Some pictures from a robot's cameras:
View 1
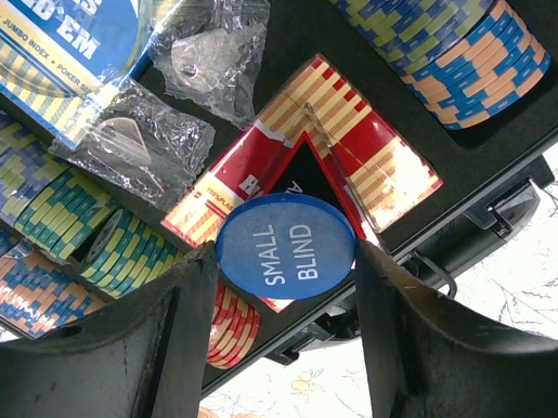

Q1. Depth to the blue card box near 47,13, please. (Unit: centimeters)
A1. 13.6

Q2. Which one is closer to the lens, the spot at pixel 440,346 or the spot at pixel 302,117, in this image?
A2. spot at pixel 440,346

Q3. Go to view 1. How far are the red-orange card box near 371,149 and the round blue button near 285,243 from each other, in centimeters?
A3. 4.5

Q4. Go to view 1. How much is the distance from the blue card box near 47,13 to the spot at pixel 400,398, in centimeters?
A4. 15.1

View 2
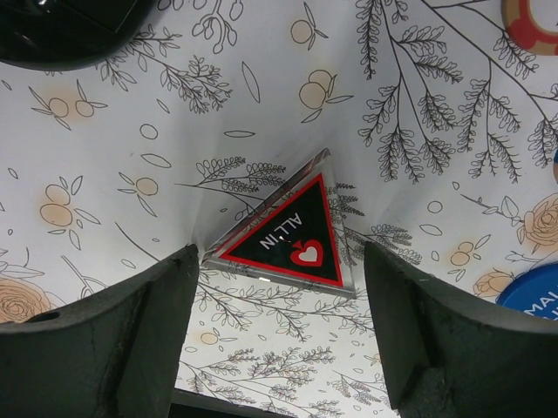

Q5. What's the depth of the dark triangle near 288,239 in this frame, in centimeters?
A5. 14.3

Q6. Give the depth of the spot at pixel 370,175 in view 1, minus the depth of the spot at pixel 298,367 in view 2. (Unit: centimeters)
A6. -3.9

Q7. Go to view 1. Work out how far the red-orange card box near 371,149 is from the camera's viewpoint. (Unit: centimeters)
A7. 14.9

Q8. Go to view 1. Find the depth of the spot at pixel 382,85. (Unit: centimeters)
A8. 14.6

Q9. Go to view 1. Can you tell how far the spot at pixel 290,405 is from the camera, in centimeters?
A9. 30.9

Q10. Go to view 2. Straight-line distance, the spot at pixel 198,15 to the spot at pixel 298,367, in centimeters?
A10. 17.6

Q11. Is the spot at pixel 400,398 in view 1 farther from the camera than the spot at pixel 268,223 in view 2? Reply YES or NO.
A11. NO.

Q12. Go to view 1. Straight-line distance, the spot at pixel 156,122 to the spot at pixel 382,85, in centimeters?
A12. 8.3

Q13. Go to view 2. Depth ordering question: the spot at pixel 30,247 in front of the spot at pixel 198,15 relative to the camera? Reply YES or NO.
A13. NO.

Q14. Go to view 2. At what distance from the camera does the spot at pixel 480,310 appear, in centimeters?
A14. 7.8

